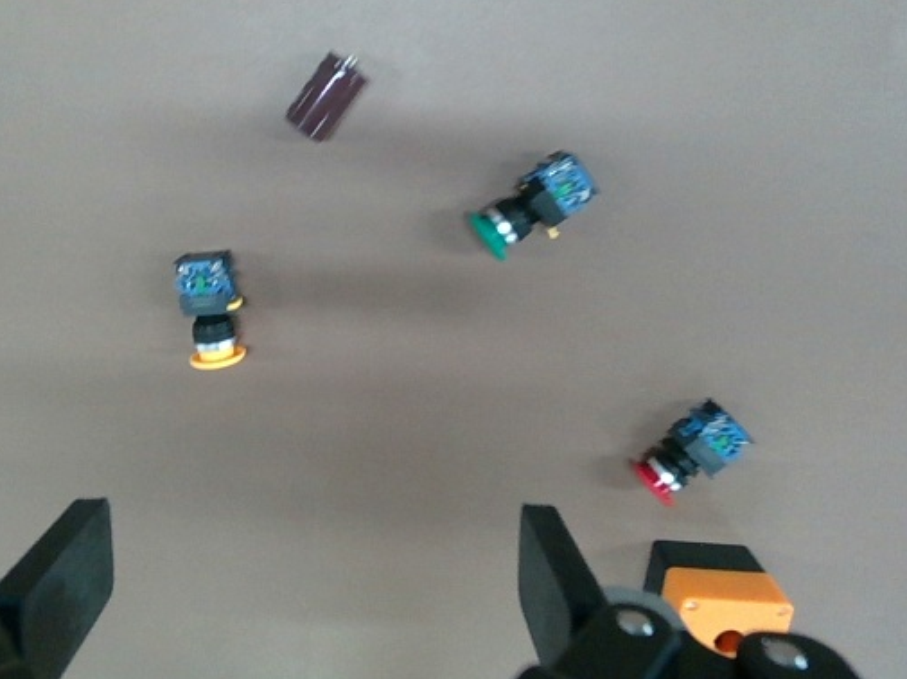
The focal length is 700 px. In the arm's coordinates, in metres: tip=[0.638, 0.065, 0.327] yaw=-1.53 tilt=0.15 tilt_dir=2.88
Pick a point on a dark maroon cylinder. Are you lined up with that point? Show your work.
Dark maroon cylinder: pixel (329, 92)
Spot straight below the gripper: (367, 229)
Offset right in the image ≈ -0.022 m
Offset up in the image ≈ 0.094 m
Image right, in the arm's axes = (cos(yaw), sin(yaw)) = (cos(-1.53), sin(-1.53)) = (0.041, -0.999)
Image up, in the arm's axes = (-sin(yaw), cos(yaw)) = (0.999, 0.041)
Move = offset right × image right + offset up × image up = -0.022 × (0.041, -0.999) + 0.094 × (0.999, 0.041) = (0.093, 0.026) m
Goal = tip + move = (0.638, 0.065) + (0.093, 0.026) = (0.731, 0.091) m
Length of the move = √(0.093² + 0.026²) = 0.097 m
Lined up (within 0.02 m)? 0.097 ≥ 0.02, so no
